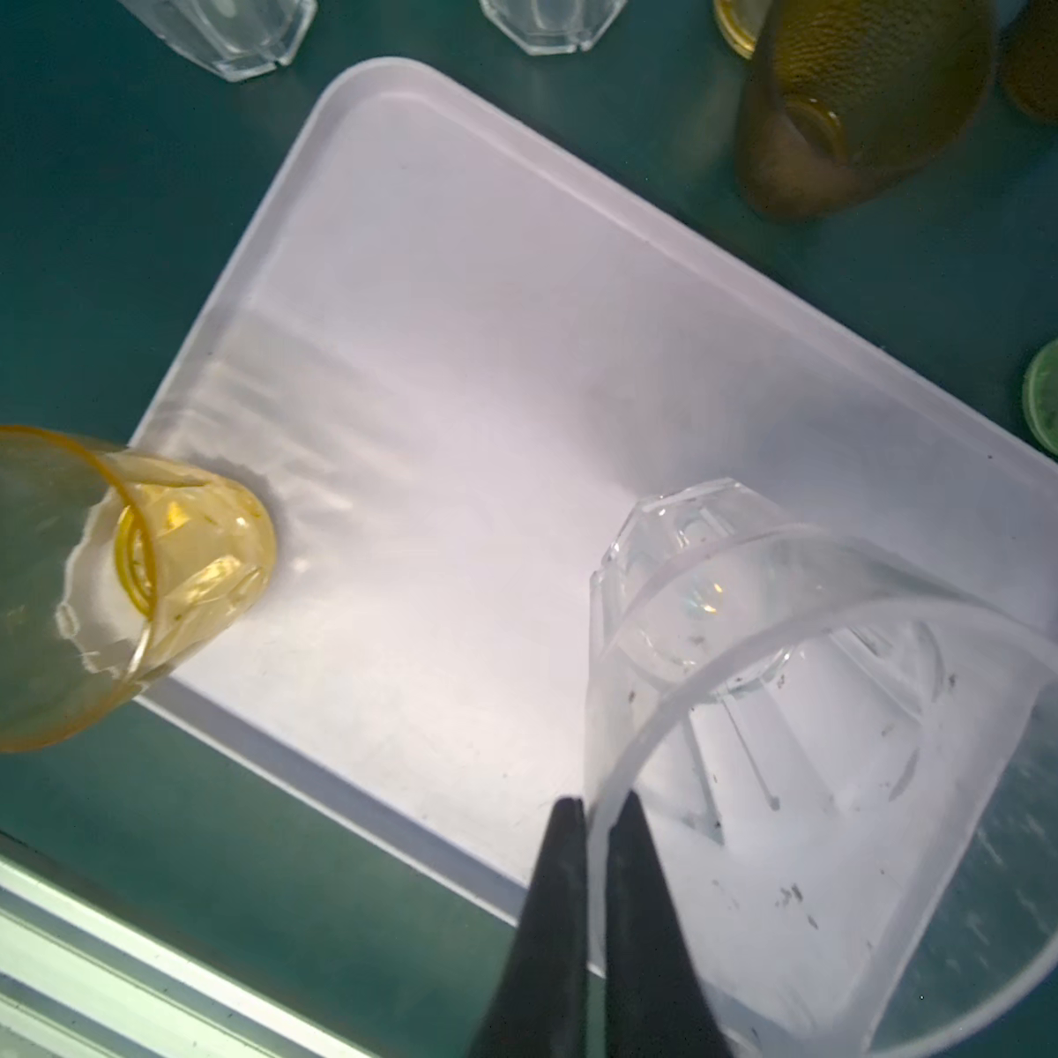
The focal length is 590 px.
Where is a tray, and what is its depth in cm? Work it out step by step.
Pixel: (475, 354)
Edges: (397, 855), (756, 273)
Size in the image = sqrt((756 - 397)**2 + (855 - 273)**2) = 684 px
Actual size ~ 27.9 cm
Distance = focal length * actual size / size in the image = 590 * 27.9 / 684 = 24.1 cm
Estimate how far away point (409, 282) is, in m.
0.256
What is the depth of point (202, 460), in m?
0.253
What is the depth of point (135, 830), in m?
0.255
